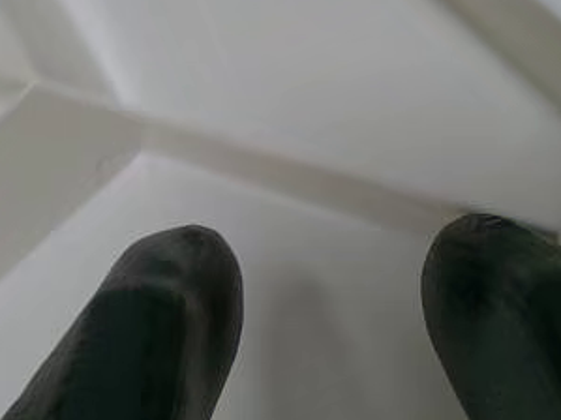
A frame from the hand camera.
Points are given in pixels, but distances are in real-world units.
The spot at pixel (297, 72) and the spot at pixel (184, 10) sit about 32 mm from each other.
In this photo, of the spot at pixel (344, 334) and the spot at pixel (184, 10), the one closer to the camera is the spot at pixel (344, 334).
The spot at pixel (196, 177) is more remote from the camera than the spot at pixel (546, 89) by 29 mm.
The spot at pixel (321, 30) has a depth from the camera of 143 mm.
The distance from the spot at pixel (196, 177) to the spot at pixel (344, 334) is 47 mm.
